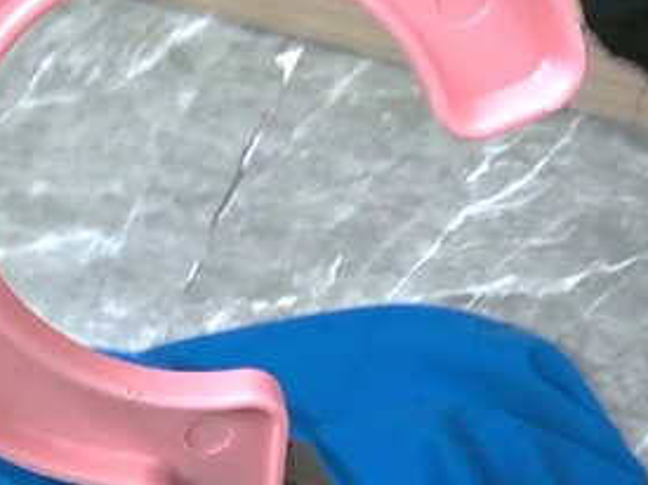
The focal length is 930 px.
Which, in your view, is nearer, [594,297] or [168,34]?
[594,297]

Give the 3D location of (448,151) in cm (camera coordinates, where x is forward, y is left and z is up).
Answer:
(38.6, -5.0, 3.6)

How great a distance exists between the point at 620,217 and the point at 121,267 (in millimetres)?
199

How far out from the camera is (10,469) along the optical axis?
28.1 cm

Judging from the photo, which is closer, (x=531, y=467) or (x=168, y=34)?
(x=531, y=467)

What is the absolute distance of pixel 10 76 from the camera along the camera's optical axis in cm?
42.5

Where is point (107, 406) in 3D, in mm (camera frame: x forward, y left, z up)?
(113, 27, -21)

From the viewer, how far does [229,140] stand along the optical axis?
0.400m

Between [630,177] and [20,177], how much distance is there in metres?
0.254

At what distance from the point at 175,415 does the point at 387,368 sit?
0.236 metres

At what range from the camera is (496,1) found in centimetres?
10.5

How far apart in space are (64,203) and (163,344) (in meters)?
0.081

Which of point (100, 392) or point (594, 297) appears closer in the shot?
point (100, 392)

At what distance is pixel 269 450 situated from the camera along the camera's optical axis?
0.400 ft

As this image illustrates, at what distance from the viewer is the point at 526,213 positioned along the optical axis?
0.372 m

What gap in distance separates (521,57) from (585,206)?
0.902 ft

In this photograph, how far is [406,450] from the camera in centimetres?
30.3

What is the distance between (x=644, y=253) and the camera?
1.182 feet

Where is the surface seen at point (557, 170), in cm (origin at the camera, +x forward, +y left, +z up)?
(37.8, -9.1, 2.7)

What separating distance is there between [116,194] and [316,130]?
0.292 ft

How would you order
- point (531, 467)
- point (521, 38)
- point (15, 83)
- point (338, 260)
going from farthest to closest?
point (15, 83) > point (338, 260) > point (531, 467) > point (521, 38)

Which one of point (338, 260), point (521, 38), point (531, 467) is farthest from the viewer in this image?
point (338, 260)

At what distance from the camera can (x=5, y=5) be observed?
0.098 metres
